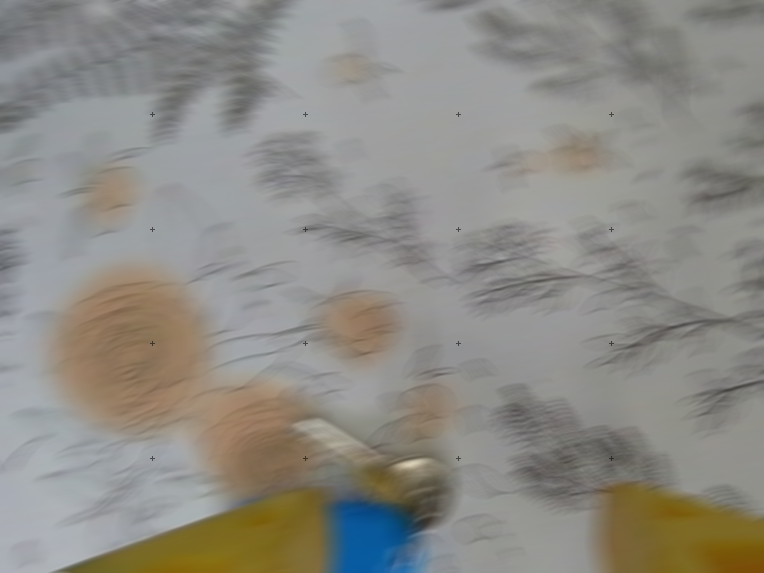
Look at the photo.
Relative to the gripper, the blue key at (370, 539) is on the left.
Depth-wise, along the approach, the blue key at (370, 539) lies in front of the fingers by 27 mm.
